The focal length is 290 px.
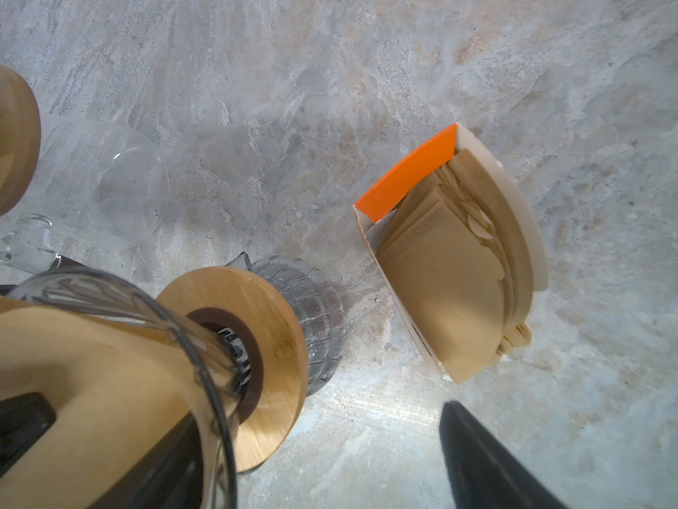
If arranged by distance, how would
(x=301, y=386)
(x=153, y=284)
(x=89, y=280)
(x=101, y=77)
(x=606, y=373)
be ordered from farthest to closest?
(x=101, y=77)
(x=153, y=284)
(x=606, y=373)
(x=301, y=386)
(x=89, y=280)

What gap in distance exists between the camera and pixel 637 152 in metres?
0.202

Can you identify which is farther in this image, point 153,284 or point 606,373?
point 153,284

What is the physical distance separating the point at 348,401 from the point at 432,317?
100 millimetres

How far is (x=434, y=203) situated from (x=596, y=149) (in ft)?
0.508

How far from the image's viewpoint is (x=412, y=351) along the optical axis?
0.755ft

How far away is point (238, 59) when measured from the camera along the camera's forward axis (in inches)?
10.84

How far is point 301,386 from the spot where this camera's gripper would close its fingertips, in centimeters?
4.7

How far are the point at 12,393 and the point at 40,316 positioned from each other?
1.14 inches

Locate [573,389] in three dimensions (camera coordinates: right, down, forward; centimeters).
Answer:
(16.3, 8.8, 20.5)

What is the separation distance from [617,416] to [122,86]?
0.522 meters

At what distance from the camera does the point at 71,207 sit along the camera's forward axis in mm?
320

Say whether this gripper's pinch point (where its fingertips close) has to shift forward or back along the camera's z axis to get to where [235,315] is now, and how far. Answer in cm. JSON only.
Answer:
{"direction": "forward", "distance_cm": 5.1}

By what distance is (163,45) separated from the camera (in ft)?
0.975

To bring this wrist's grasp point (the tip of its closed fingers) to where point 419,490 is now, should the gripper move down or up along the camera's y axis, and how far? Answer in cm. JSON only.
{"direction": "down", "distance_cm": 12.2}

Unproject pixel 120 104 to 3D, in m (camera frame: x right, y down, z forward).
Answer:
(-0.243, -0.157, 0.308)

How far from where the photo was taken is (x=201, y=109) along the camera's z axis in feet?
0.929

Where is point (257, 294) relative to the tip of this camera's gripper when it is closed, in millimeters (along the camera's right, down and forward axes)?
(-37, -31, 49)

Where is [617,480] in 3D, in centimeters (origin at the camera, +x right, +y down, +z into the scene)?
(18.5, 14.1, 19.8)

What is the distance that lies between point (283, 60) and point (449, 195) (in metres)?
0.217

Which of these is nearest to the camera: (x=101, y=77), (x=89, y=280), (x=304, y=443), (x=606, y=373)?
(x=89, y=280)

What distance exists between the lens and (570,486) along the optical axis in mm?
204

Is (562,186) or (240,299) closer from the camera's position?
(240,299)

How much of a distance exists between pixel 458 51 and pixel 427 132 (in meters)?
0.063

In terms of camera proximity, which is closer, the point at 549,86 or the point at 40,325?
the point at 40,325

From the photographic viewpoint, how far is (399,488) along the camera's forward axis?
0.229 metres

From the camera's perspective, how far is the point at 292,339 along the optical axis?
13.9 centimetres
